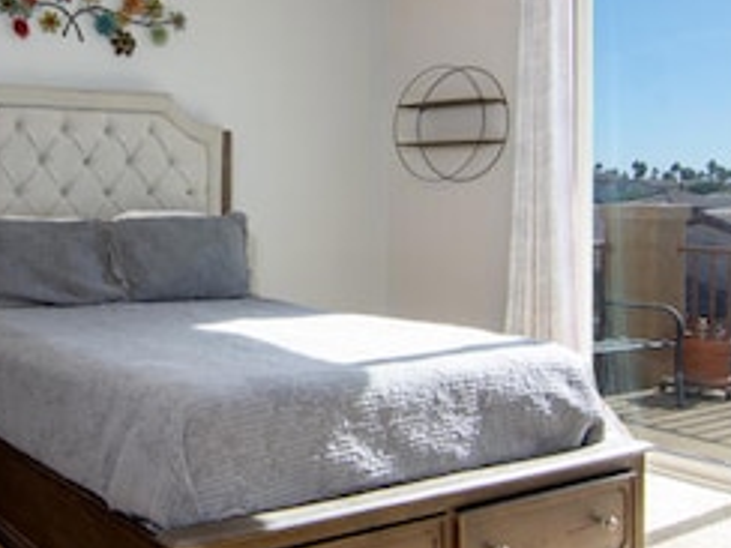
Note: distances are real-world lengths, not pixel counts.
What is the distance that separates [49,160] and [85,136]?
0.21 m

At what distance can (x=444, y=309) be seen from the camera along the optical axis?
216 inches

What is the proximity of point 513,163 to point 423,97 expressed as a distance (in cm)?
75

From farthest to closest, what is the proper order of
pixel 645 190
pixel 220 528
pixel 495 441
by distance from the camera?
pixel 645 190
pixel 495 441
pixel 220 528

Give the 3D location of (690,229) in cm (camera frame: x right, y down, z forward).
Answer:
(135, -21, 465)

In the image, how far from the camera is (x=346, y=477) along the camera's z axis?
2.50 m

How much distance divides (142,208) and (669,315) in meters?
2.40

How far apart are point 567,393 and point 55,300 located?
1.88m

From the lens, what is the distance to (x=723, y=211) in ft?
14.7

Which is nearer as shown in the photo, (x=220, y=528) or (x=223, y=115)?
(x=220, y=528)

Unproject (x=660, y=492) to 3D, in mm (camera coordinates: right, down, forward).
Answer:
(1122, 852, 4361)

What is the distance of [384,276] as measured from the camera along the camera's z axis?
5787 millimetres

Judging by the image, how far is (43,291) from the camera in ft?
12.1

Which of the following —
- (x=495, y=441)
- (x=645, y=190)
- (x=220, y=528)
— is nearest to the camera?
(x=220, y=528)

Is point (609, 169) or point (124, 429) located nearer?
point (124, 429)

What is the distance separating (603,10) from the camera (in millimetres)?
4873

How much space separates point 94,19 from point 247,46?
92 cm

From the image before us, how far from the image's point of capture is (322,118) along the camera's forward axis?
215 inches

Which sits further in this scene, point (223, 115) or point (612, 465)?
point (223, 115)

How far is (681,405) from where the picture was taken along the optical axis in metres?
4.81

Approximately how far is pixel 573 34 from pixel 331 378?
2915 mm

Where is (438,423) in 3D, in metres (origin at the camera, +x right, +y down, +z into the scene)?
(0.17, 0.38, 2.72)

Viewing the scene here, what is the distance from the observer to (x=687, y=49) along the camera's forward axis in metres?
4.58
